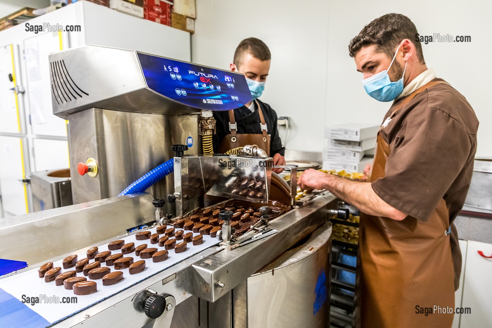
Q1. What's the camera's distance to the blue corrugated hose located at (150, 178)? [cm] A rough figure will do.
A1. Approximately 96 cm.

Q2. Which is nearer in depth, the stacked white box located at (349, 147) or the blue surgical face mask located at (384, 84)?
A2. Pretty sure it's the blue surgical face mask.

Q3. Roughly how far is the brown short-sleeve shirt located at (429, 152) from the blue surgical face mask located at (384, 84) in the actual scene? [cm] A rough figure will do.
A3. I'd say 28 cm.

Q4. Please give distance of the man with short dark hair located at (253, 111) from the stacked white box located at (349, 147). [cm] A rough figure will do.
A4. Around 52 cm, point to point.

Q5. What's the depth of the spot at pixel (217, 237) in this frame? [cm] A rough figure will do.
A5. It's about 81 cm away.

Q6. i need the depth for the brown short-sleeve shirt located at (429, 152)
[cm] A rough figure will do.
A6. Estimated at 85 cm.

